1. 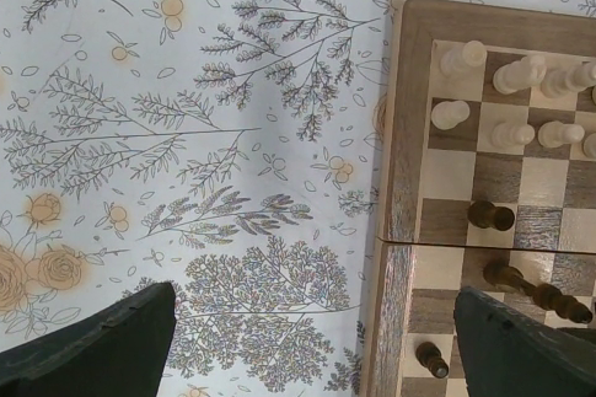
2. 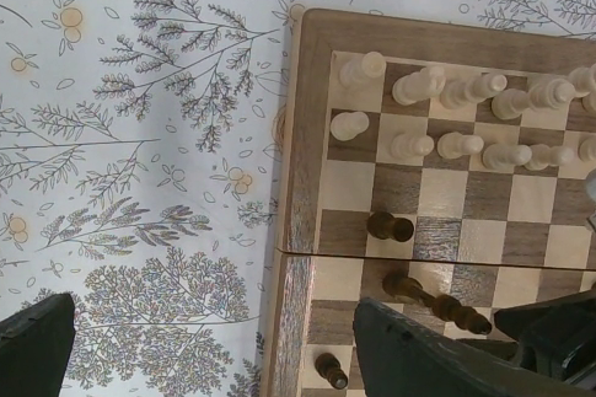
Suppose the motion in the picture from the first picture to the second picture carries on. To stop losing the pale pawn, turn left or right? left
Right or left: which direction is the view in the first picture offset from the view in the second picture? left
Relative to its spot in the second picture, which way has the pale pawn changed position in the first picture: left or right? right
